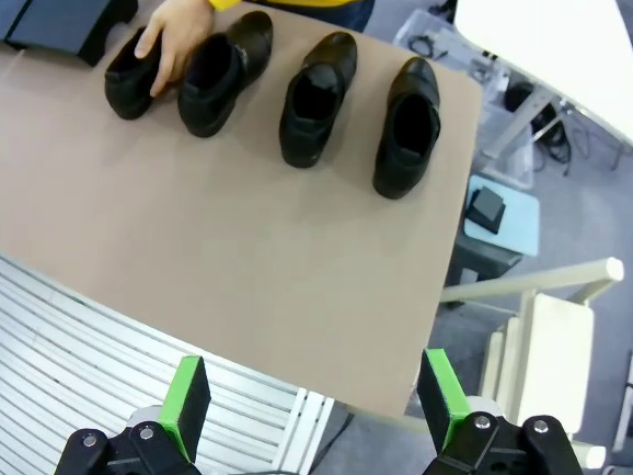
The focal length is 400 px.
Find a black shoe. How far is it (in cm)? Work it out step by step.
Pixel: (315, 92)
Opposite edges: (289, 87), (340, 107)
Apparent span = √((340 − 289)² + (107 − 87)²) = 55 px
Physical span ≈ 7.5 cm
Depth = focal length × physical span ÷ apparent span = 400 × 7.5 ÷ 55 = 54.5 cm
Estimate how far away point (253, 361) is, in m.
0.491
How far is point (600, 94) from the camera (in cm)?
72.3
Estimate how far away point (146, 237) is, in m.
0.522
